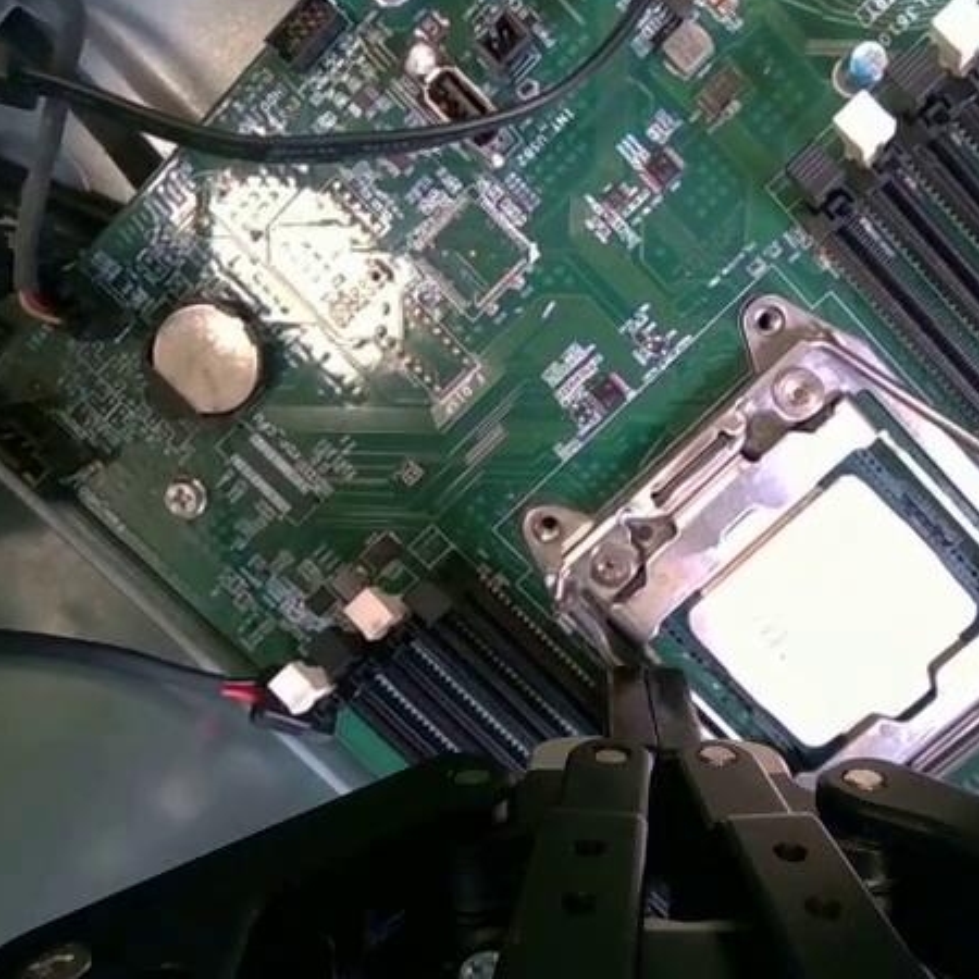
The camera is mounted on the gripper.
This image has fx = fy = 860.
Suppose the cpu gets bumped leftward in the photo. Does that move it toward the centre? yes
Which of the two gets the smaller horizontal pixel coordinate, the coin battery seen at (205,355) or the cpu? the coin battery
